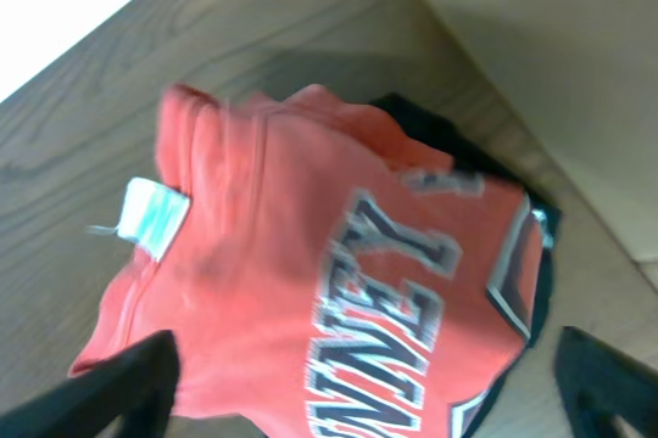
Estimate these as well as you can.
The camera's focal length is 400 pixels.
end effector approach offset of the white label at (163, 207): 10.4 cm.
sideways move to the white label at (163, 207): Left by 9.8 cm.
